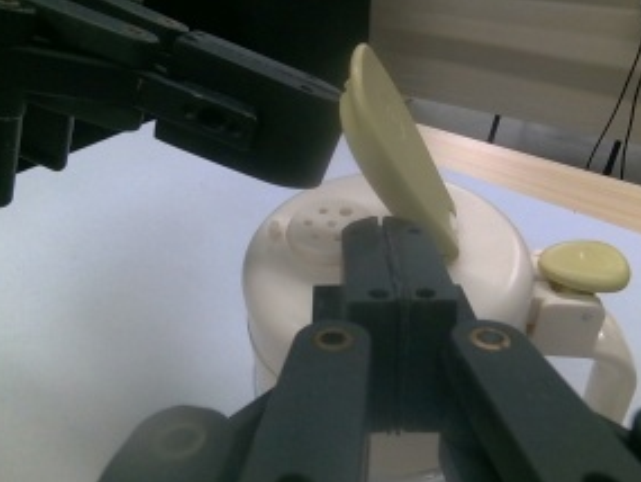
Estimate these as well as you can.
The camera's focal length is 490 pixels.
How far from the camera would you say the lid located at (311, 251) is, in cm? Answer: About 11.0 cm.
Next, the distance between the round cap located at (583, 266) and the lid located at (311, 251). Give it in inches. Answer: Close to 2.8 in.
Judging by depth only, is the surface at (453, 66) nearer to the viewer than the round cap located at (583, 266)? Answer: no
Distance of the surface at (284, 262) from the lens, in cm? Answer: Approximately 11.3 cm.
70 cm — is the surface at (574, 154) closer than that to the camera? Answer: no
